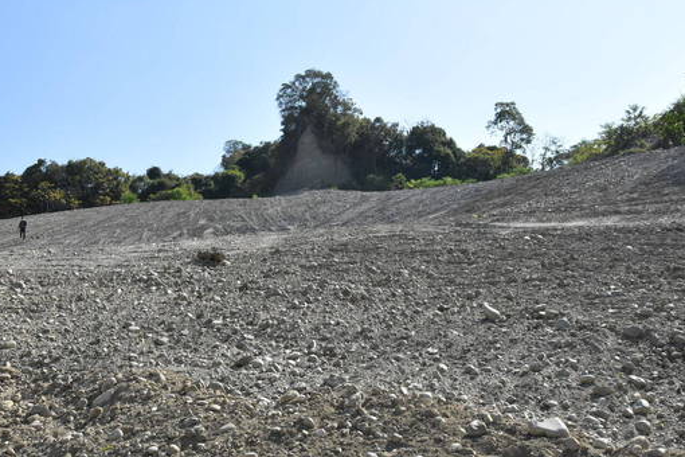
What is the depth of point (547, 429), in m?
4.592
